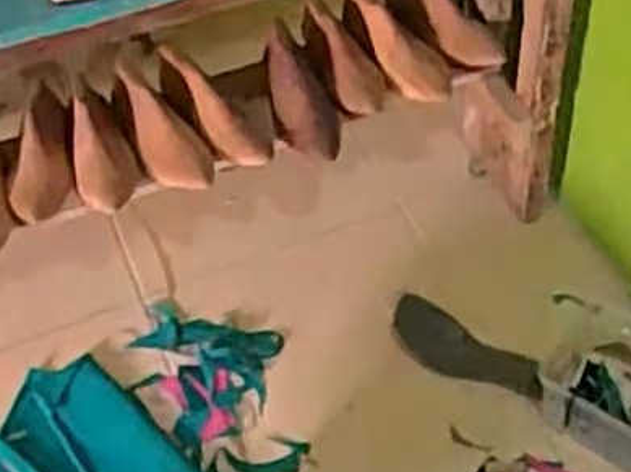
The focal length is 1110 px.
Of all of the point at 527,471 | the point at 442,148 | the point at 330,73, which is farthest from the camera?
the point at 442,148

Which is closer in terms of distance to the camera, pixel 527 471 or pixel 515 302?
pixel 527 471

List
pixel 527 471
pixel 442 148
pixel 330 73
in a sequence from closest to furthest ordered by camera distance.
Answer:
1. pixel 527 471
2. pixel 330 73
3. pixel 442 148

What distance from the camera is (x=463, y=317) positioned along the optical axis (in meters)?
1.581

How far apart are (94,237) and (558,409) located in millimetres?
722

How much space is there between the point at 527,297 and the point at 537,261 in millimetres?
66

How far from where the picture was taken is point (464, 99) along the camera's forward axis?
1.801m

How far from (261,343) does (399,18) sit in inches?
19.39

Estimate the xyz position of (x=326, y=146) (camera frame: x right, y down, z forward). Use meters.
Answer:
(0.015, -0.117, 1.461)

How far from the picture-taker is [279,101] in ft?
5.073

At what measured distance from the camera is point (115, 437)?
1508mm

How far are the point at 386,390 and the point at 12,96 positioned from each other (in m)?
0.882

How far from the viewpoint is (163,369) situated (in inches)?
61.23

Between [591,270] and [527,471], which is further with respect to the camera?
[591,270]

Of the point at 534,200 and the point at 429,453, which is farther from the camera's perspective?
the point at 534,200

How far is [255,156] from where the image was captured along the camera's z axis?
56.18 inches

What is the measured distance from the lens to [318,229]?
1734 millimetres

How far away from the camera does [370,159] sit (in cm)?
180.2

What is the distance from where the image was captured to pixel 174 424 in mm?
1510

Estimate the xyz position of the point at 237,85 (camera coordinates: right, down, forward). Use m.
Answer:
(-0.113, -0.220, 1.619)

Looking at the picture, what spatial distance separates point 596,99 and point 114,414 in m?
0.776

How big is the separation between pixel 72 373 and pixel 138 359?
9.2 cm

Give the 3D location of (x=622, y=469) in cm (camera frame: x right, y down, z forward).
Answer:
(37.7, 28.5, 138.2)
